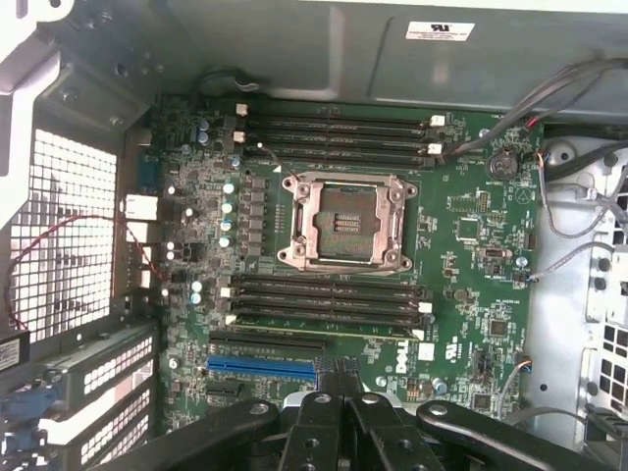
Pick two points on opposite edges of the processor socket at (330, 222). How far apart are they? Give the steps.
Actual size ≈ 8.3 cm
Endpoints: (292, 220), (401, 226)
Apparent size = √((401 − 292)² + (226 − 220)²) = 109 px
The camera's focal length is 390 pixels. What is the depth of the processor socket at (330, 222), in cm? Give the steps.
Depth = focal length × actual size ÷ apparent size = 390 × 8.3 ÷ 109 = 29.7 cm
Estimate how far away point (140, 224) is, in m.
0.279
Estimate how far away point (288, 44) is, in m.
0.219
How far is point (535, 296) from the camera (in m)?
0.302
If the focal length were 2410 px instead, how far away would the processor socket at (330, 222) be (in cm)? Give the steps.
Depth = focal length × actual size ÷ apparent size = 2410 × 8.3 ÷ 109 = 183.5 cm
